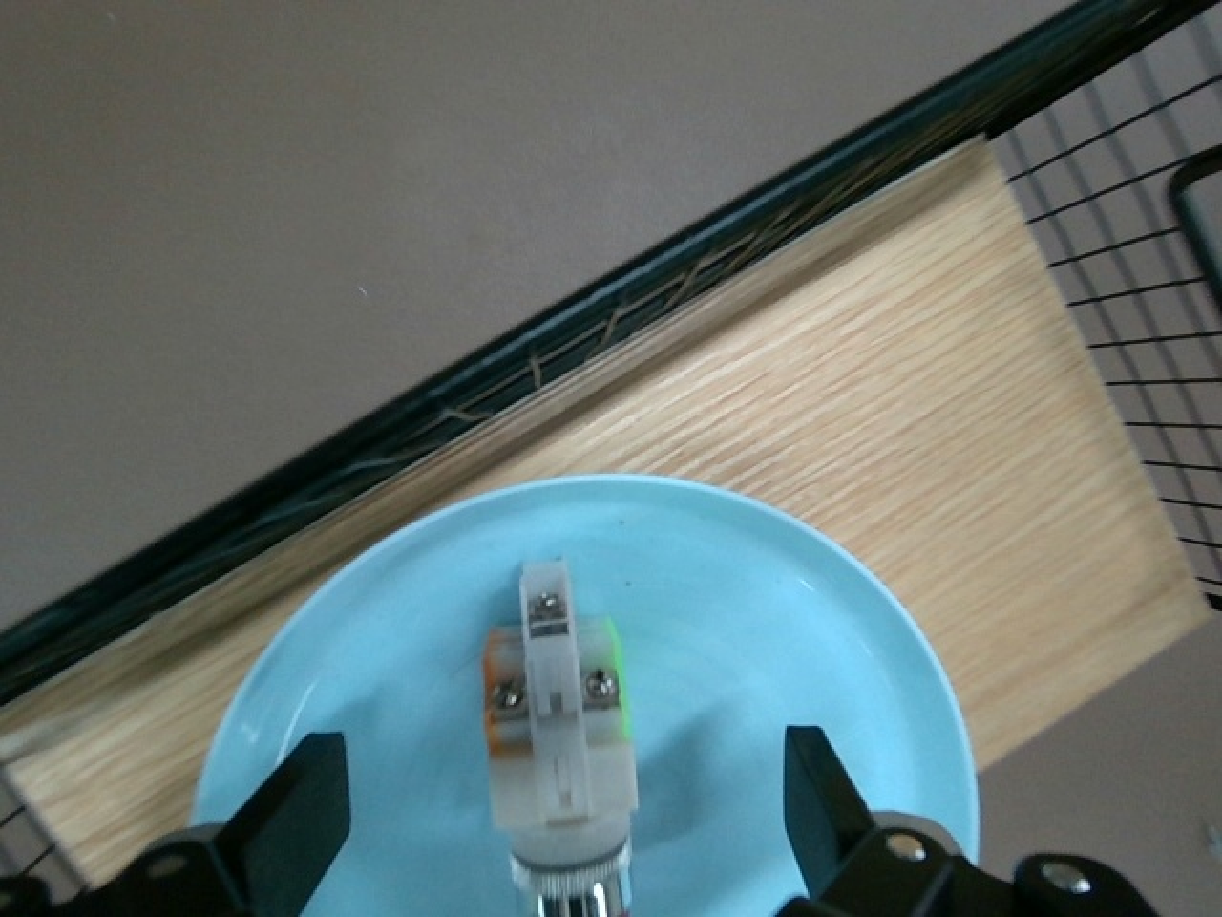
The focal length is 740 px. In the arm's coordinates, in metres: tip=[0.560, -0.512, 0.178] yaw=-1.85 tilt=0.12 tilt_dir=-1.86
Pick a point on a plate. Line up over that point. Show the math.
Plate: pixel (753, 621)
Spot straight below the gripper: (570, 746)
Error right in the image ≈ 0.047 m
Error up in the image ≈ 0.021 m
Image right, in the arm's axes = (cos(yaw), sin(yaw)) = (cos(-1.85), sin(-1.85)) = (-0.276, -0.961)
Image up, in the arm's axes = (-sin(yaw), cos(yaw)) = (0.961, -0.276)
Move = error right × image right + error up × image up = 0.047 × (-0.276, -0.961) + 0.021 × (0.961, -0.276) = (0.007, -0.051) m
Goal = tip + move = (0.560, -0.512) + (0.007, -0.051) = (0.567, -0.563) m
Distance to move = √(0.007² + (-0.051)²) = 0.051 m
Already lined up (within 0.02 m)? 0.051 ≥ 0.02, so no
